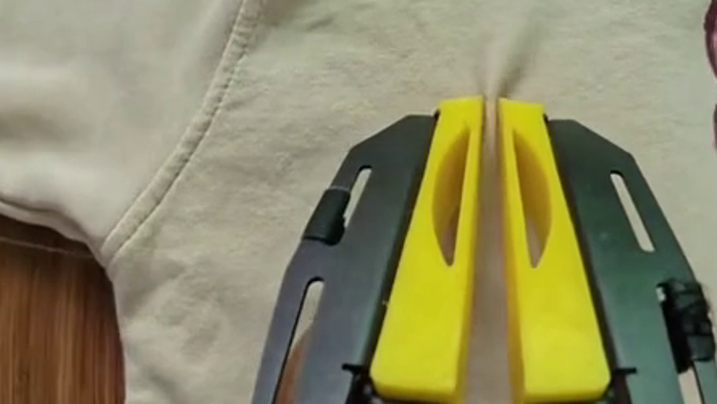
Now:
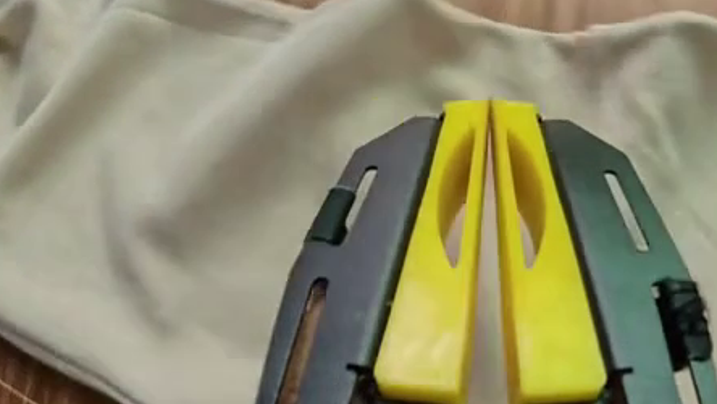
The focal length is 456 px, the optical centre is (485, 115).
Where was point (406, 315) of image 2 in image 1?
moved
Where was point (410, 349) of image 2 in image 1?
moved
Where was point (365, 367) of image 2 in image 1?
on the gripper
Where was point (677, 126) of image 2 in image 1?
out of view
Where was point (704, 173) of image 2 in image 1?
out of view
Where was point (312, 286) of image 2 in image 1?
on the gripper
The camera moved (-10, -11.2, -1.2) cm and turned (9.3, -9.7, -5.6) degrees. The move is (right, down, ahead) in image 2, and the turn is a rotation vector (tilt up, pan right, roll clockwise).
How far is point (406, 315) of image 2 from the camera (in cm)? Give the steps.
In image 1: it moved, so can't triangulate
Depth ≈ 7.1 cm
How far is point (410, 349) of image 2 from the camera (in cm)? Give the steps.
In image 1: it moved, so can't triangulate
Depth ≈ 6.6 cm
